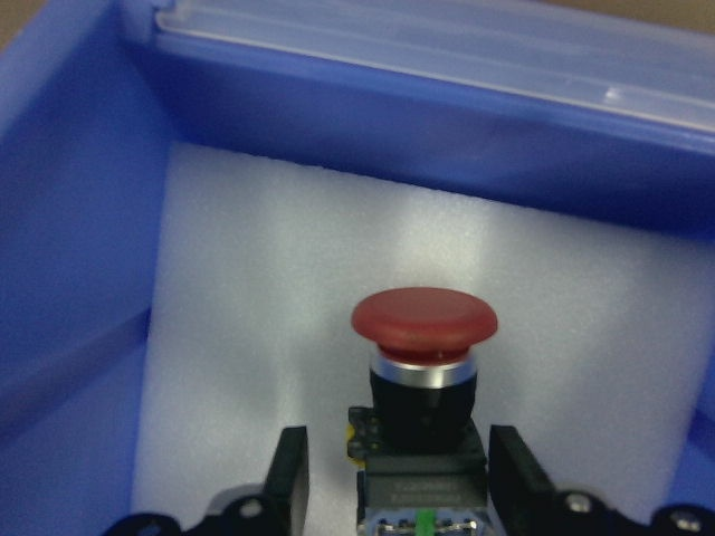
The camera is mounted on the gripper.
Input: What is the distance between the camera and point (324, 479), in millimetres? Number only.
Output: 173
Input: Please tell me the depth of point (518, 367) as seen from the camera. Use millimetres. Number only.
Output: 165
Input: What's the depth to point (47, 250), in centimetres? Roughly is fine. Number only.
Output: 10
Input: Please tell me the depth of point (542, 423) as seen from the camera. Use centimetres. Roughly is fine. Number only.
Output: 17
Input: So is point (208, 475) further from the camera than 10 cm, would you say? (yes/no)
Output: yes
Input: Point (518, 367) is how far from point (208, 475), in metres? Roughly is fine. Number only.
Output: 0.11
